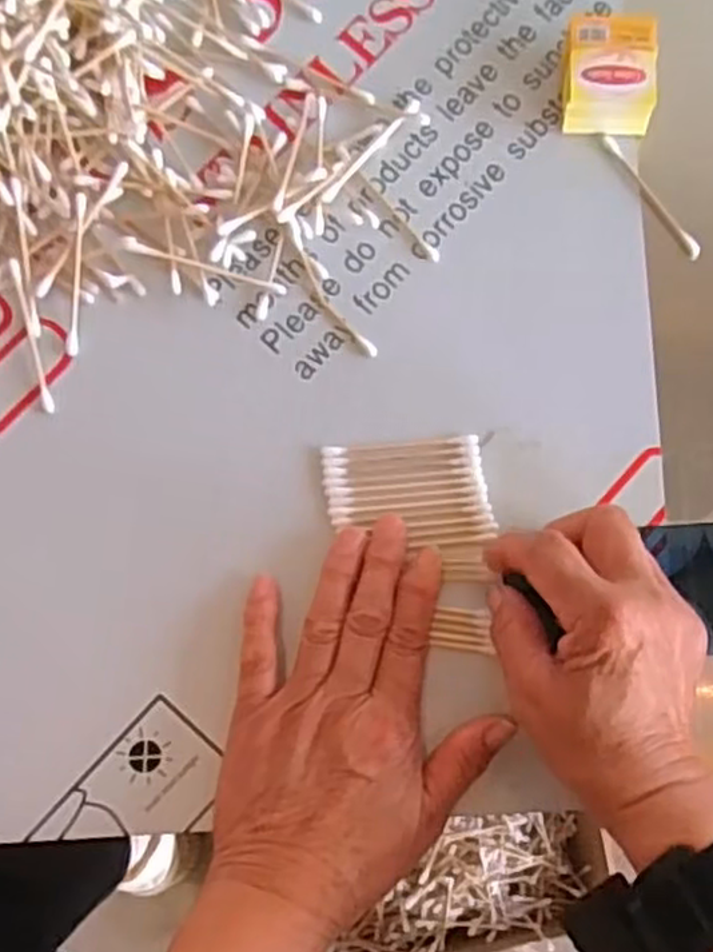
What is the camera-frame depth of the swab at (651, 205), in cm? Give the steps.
Opposite edges: (602, 135), (699, 259)
Physical span across the view ≈ 7.5 cm
Span in the image = √((699 - 602)² + (259 - 135)²) = 157 px
Focal length ≈ 890 px
Distance from the camera = focal length × physical span / span in the image = 890 × 7.5 / 157 = 42.5 cm
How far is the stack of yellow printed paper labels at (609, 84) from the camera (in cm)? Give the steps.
Opposite edges: (611, 14), (611, 136)
Physical span across the view ≈ 5.8 cm
Span in the image = 136 - 14 = 122 px
Distance from the camera = focal length × physical span / span in the image = 890 × 5.8 / 122 = 42.3 cm
